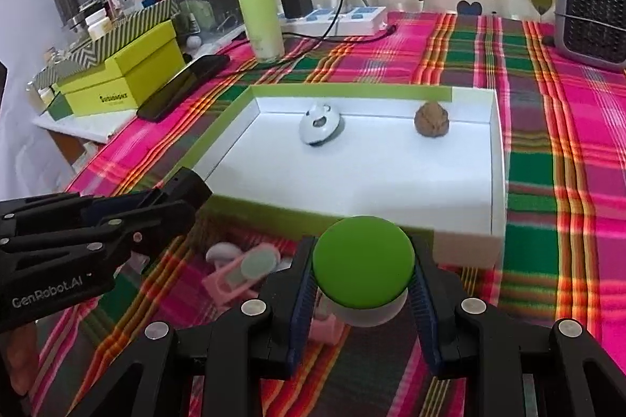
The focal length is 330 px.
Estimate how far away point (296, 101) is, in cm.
31.6
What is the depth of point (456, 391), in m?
0.13
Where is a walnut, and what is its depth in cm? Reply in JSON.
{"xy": [430, 119], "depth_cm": 25.6}
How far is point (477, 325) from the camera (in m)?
0.07
